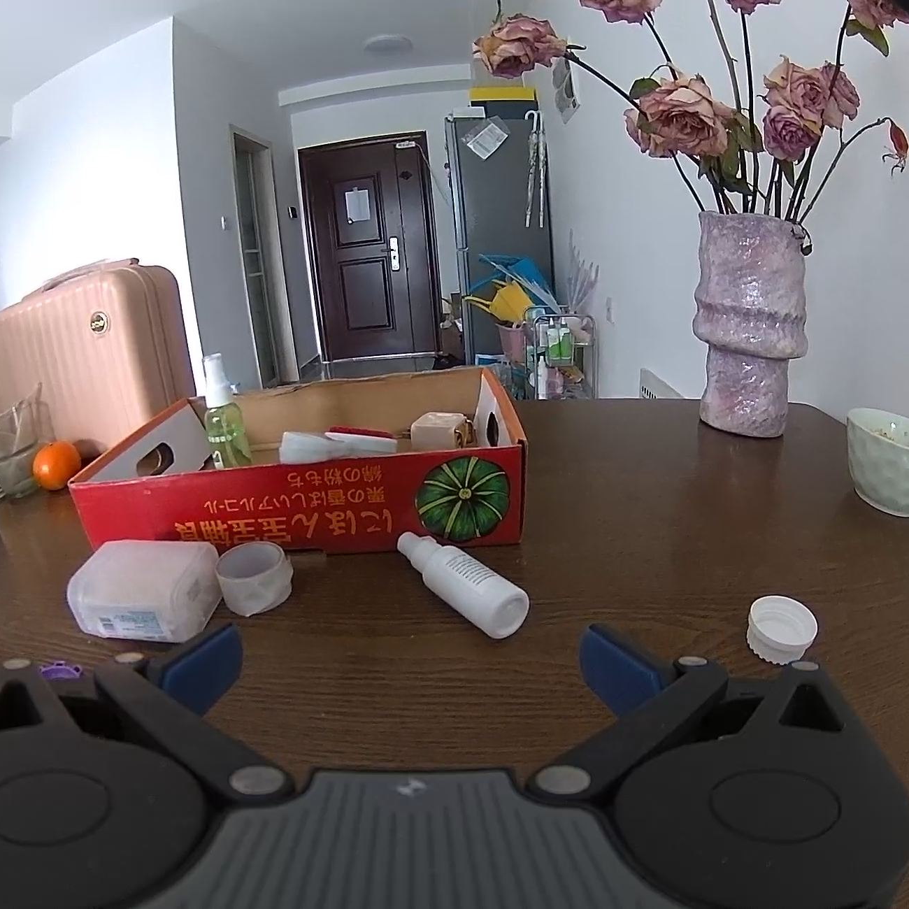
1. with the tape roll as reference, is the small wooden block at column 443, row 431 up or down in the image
up
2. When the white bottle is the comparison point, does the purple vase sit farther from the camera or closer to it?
farther
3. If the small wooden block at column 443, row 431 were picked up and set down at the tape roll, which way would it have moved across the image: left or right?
left
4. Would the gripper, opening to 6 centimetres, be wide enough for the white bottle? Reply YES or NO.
YES
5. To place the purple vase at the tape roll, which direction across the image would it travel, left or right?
left
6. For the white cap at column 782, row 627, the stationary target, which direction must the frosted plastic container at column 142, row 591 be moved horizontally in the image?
right
